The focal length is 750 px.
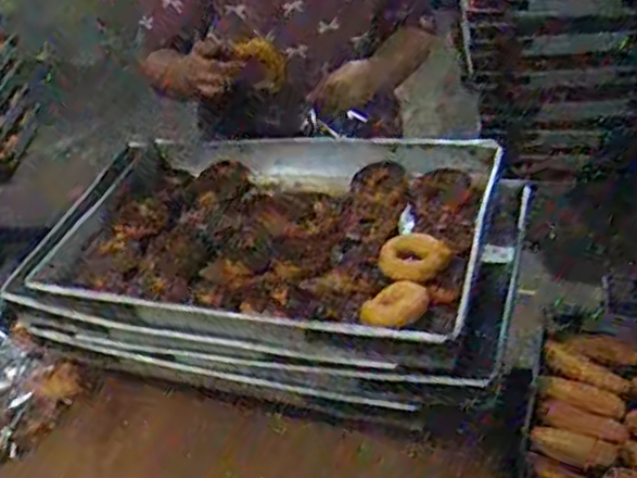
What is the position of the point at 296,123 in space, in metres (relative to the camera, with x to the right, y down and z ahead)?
(-0.035, -0.187, 1.210)

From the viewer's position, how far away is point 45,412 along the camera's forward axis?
106.1cm

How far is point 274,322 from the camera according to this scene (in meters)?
0.892

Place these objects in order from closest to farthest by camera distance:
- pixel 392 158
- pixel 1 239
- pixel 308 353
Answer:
pixel 308 353 < pixel 392 158 < pixel 1 239

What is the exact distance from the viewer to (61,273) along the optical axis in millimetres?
1116

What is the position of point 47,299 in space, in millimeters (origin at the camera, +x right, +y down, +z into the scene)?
(-376, 83, 1027)

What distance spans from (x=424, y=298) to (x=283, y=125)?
47.4 cm

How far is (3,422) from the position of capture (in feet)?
3.449

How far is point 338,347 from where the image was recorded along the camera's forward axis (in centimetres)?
88.1

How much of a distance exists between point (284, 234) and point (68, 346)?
0.347m

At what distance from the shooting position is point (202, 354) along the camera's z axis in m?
0.974

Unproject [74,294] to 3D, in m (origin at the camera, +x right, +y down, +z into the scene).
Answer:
(-0.321, 0.074, 0.976)

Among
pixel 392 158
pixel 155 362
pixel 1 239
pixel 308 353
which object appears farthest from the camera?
pixel 1 239

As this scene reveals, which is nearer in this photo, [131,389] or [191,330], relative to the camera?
[191,330]

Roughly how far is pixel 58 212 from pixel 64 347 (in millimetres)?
428

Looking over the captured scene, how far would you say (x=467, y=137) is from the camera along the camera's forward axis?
1080 millimetres

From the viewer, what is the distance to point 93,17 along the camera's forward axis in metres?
1.270

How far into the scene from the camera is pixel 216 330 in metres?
0.934

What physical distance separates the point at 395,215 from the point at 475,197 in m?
0.118

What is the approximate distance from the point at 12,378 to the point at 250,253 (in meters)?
0.388

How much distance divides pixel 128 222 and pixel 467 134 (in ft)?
1.707

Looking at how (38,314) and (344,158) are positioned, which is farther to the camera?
(344,158)
